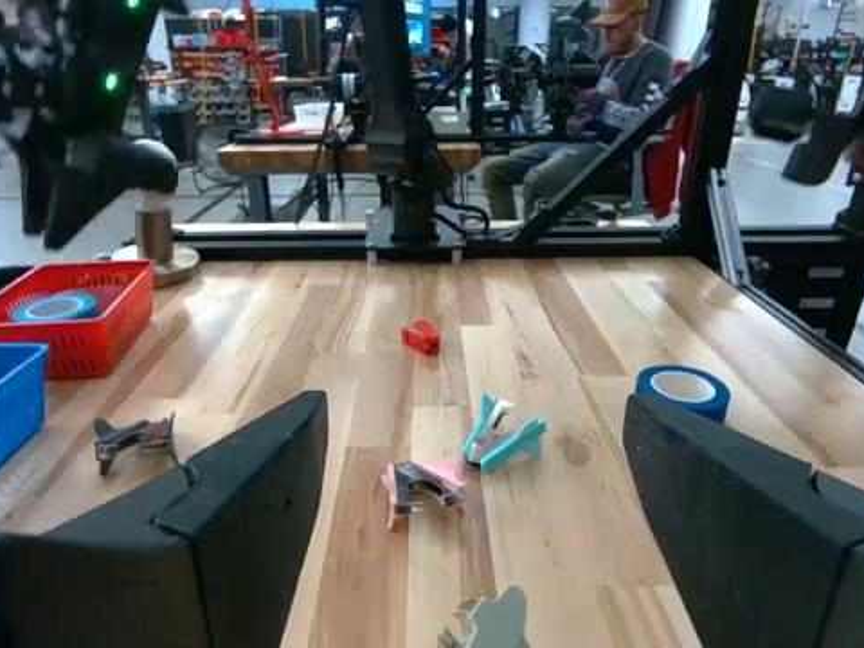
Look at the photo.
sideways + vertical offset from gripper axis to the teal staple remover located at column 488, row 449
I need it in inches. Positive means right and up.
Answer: (1.2, -5.8)
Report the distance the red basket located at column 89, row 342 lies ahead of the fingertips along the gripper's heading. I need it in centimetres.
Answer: 33.3
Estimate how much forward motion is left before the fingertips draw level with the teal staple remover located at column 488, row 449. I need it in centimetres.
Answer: 23.7
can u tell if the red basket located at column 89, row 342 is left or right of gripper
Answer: left
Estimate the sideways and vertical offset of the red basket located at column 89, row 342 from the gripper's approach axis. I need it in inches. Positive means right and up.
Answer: (-11.1, -4.4)
